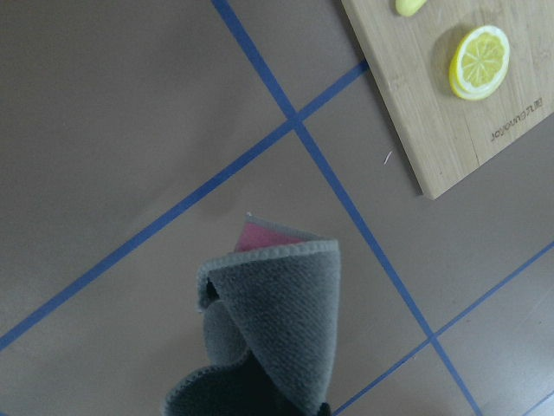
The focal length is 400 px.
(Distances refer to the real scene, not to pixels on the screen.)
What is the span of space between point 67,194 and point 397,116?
0.964 ft

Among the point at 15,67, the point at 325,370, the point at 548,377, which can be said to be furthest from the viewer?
the point at 548,377

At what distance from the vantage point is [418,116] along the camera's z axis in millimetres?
381

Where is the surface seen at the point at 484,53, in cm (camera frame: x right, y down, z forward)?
(18.2, -13.8, 35.3)

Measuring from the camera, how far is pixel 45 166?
11.94 inches

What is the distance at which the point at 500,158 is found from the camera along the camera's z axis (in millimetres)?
460

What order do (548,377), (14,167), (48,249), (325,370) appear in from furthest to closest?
(548,377) > (48,249) > (14,167) > (325,370)

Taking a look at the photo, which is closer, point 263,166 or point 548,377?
point 263,166

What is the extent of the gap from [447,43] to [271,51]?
0.161m

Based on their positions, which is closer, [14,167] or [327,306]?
[327,306]

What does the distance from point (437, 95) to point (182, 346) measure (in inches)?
13.96

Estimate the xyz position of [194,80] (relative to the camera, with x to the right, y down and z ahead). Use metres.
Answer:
(-0.065, -0.101, 0.313)

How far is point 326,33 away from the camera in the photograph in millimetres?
332

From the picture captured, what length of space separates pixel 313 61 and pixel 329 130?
0.206 feet

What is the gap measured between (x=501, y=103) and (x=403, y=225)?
0.521 feet

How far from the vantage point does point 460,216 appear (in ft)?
1.566

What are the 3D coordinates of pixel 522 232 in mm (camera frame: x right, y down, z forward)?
(324, 30, 532)

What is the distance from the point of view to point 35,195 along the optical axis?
1.015 feet

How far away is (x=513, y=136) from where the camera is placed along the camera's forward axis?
1.421ft

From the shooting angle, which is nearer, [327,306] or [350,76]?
[327,306]

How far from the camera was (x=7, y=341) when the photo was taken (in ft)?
1.151

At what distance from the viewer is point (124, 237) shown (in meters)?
0.347

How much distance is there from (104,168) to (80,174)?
0.018m
